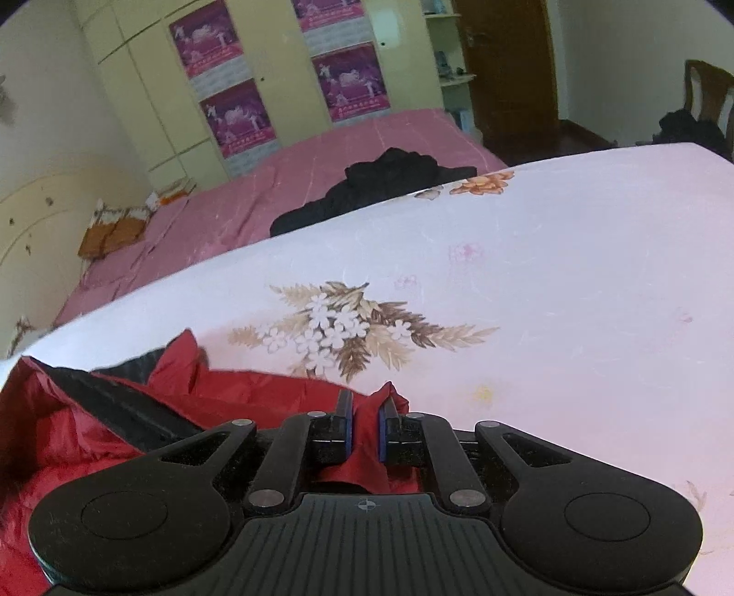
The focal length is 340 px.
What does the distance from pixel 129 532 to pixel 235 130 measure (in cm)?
227.9

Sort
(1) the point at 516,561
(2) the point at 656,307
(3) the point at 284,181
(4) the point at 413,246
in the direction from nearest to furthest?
(1) the point at 516,561 → (2) the point at 656,307 → (4) the point at 413,246 → (3) the point at 284,181

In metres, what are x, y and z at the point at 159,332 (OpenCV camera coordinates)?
(-0.231, 0.015, 0.326)

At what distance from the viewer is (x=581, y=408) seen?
6.94 inches

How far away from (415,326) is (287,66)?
2054mm

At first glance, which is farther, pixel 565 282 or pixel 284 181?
pixel 284 181

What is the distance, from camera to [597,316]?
21.6 cm

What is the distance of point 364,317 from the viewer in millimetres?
273

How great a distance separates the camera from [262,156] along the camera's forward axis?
1.940 metres

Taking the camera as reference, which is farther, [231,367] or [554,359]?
[231,367]

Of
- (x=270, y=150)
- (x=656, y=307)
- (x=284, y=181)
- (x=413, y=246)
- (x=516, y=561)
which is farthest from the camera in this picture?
(x=270, y=150)

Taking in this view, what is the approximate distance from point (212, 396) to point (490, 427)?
211mm

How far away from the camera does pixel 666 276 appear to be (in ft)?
0.713

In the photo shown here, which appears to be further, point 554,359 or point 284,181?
point 284,181

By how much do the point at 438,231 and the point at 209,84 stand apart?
2075 mm

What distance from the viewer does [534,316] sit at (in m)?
0.232

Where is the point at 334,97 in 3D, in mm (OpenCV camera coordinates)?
(-221, -1336, 1759)

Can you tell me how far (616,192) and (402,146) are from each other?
0.987 m

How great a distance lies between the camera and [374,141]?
4.171 ft

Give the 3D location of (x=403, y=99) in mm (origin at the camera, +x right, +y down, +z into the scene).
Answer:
(201, -1363, 1817)

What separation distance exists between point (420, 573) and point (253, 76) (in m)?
2.239

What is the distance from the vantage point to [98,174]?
134.9 cm

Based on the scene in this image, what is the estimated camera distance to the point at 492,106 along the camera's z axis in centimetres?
220.6
